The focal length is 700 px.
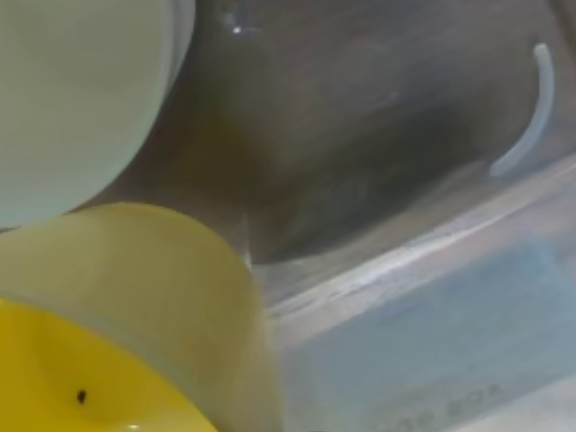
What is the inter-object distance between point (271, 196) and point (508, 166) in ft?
0.228

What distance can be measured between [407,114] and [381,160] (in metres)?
0.015

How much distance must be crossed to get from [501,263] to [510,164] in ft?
0.100

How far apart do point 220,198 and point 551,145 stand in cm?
9.8

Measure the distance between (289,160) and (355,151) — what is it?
0.020 metres

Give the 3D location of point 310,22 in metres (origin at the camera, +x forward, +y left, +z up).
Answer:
(0.197, -0.006, 0.054)

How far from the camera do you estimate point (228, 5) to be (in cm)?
19.8

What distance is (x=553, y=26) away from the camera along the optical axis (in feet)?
0.632

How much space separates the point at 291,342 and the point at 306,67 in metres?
0.086

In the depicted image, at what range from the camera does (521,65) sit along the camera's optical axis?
0.196 m

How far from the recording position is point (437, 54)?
197 mm

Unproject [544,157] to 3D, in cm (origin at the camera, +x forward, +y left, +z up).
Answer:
(20.3, -7.4, 1.7)

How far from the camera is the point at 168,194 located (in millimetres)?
215

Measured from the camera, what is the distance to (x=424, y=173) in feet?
0.677

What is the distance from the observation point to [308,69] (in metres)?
0.201

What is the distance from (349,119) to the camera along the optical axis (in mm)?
204

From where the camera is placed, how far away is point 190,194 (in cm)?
21.4

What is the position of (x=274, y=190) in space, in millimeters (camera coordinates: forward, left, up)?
(212, 4, 8)
